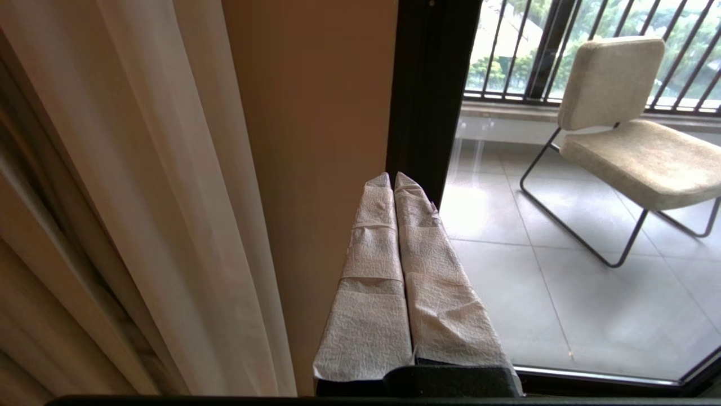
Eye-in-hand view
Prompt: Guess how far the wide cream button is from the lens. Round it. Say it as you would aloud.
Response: Not found.

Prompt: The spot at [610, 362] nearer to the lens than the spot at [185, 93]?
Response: No.

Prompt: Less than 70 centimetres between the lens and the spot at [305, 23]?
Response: Yes.

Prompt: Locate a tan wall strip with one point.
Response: [315, 141]

